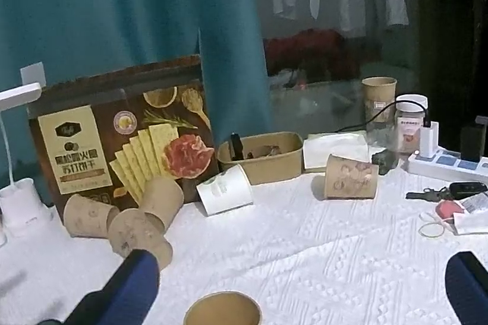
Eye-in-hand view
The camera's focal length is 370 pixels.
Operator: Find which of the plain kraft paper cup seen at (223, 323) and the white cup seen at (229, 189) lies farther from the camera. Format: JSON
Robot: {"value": "white cup"}
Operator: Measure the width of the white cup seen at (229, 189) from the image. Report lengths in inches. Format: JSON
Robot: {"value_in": 3.4}
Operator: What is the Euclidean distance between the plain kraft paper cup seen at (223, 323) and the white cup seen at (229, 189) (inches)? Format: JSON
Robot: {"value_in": 11.4}
